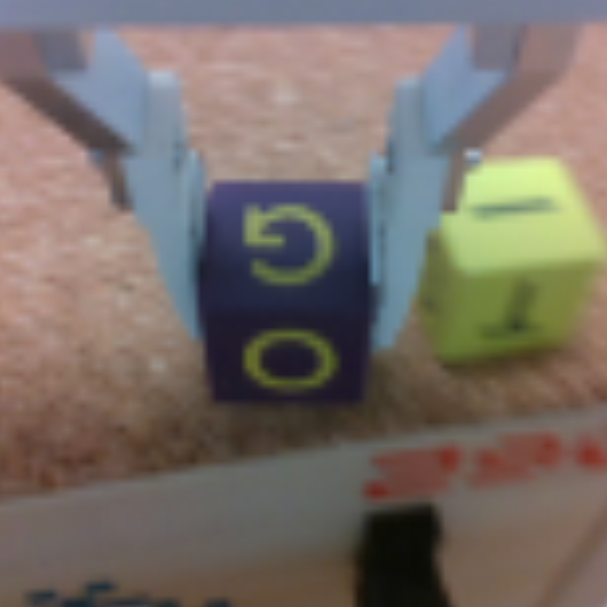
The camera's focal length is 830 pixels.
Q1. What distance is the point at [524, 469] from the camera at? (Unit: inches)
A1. 8.7

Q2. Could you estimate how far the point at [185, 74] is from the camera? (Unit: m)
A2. 0.259

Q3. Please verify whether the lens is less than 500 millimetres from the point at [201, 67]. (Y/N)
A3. Y

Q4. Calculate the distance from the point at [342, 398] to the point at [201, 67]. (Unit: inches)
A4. 5.0

